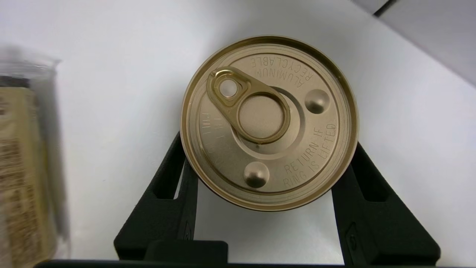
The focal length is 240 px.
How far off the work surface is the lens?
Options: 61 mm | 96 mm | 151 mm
151 mm
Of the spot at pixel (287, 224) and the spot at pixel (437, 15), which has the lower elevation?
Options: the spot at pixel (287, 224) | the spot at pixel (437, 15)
the spot at pixel (287, 224)
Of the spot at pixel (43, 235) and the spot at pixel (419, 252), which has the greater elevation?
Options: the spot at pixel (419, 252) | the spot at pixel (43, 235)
the spot at pixel (419, 252)
